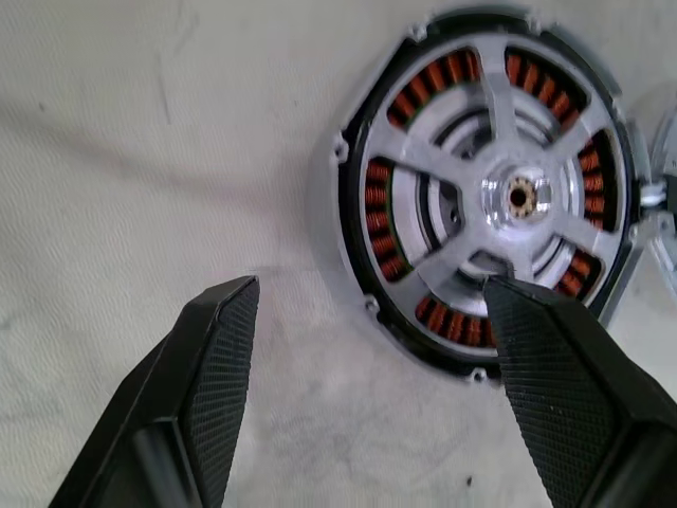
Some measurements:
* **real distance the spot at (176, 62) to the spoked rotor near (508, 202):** 0.104 metres.
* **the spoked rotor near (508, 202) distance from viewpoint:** 0.124 metres.
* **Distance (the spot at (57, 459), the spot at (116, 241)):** 0.061 metres.
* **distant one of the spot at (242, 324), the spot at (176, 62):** The spot at (176, 62).
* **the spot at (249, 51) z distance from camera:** 0.123 metres.
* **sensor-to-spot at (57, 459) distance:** 0.112 metres.
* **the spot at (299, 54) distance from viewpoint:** 0.127 metres.
